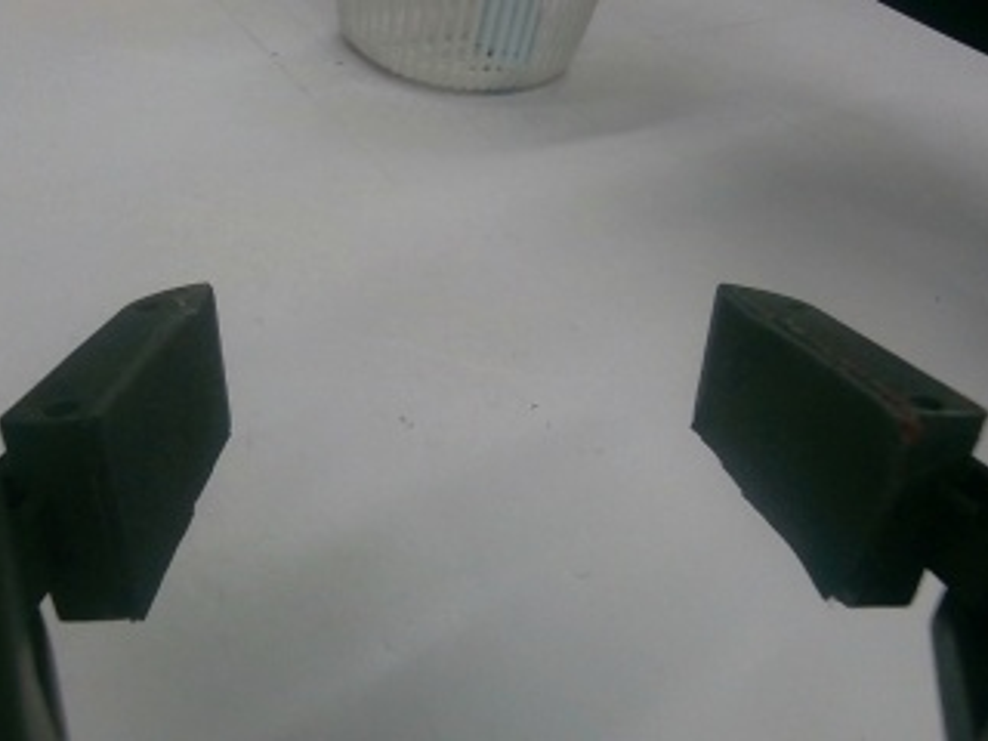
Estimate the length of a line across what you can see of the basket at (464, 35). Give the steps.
Actual size ≈ 11.2 cm
Edge pixels: (350, 46), (578, 46)
Size in pixels = 578 − 350 = 228 px
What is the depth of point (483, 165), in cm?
27.8
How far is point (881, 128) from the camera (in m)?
0.39
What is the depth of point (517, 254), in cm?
24.4
